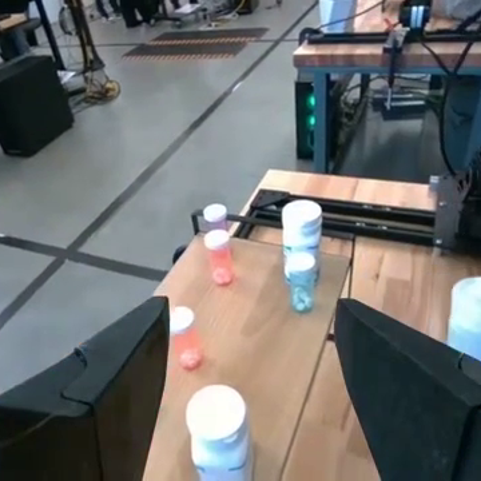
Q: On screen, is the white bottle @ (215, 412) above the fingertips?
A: No
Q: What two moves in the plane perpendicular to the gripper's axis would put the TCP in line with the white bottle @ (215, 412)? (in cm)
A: Left 1.4 cm / down 14.1 cm
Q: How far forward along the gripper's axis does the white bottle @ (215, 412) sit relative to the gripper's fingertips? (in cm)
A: 12.7 cm
